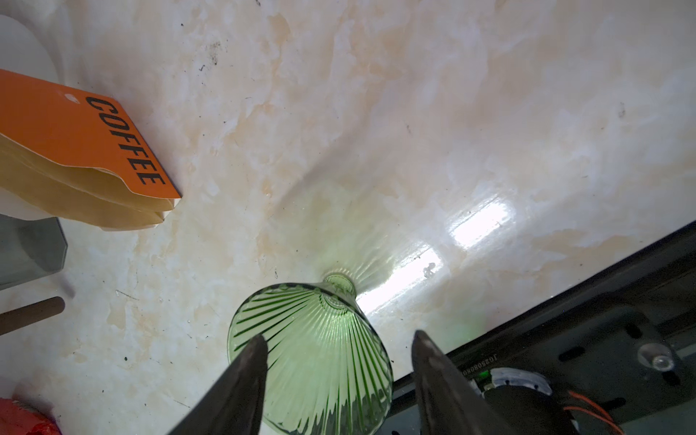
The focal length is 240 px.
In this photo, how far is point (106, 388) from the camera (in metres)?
0.326

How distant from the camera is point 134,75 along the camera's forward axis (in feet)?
0.719

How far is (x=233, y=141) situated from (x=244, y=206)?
0.053 m

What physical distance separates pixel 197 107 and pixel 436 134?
19.5 cm

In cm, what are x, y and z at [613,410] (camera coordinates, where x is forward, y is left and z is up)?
(15.6, -17.6, -12.2)

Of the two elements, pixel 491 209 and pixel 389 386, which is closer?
pixel 389 386

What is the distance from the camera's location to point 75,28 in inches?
8.92

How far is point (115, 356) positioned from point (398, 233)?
0.382m

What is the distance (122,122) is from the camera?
21.9 cm

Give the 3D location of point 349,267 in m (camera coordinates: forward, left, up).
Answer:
(0.202, -0.010, -0.047)

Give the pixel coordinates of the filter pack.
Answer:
(75,135)

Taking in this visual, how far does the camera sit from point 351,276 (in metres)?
0.203

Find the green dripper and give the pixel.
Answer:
[320,338]

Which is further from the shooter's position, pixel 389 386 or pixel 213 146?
pixel 213 146

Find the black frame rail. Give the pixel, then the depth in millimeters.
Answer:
[478, 363], 183 millimeters

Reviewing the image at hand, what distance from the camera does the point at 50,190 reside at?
0.166 m

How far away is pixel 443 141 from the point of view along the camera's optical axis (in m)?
0.167

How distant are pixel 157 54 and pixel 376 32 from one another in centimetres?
18.7

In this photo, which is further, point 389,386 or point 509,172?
point 509,172

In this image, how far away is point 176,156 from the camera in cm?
22.4
